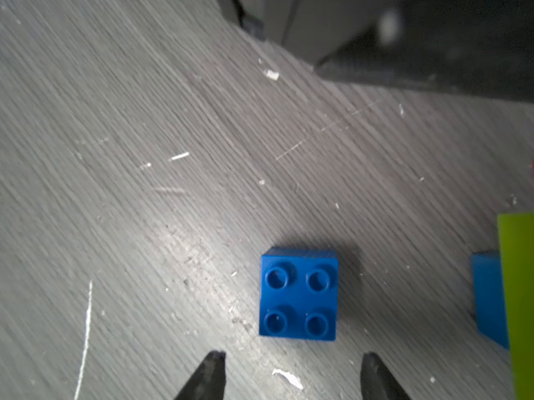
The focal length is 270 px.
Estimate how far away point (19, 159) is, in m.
0.14
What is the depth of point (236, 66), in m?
0.13
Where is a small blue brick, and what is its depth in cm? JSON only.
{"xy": [300, 285], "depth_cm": 10.7}
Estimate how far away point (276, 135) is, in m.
0.13
